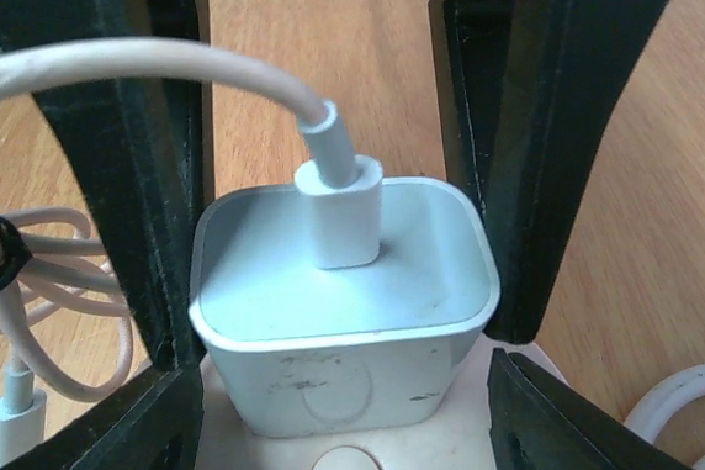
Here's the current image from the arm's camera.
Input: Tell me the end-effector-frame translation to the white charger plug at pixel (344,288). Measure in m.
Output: right 0.000 m, up 0.034 m, back 0.017 m
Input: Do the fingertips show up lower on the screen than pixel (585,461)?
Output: no
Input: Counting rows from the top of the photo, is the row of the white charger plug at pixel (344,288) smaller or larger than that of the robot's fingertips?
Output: smaller
